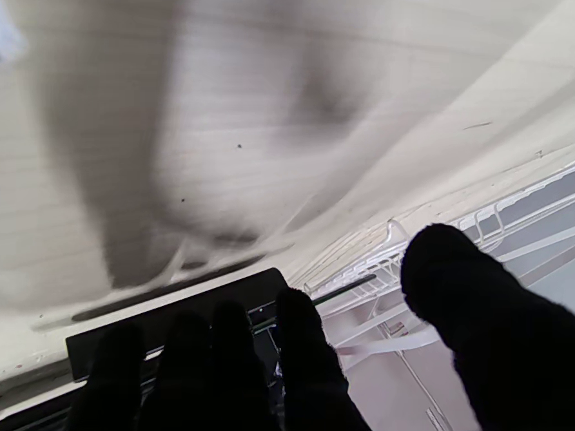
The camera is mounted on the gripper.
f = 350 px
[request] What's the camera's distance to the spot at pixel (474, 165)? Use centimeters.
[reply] Approx. 26.5 centimeters
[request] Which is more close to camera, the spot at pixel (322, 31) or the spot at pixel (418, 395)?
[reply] The spot at pixel (322, 31)
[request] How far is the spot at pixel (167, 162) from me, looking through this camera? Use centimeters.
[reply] Approx. 8.0 centimeters
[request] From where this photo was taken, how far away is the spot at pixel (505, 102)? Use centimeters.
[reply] Approx. 15.7 centimeters
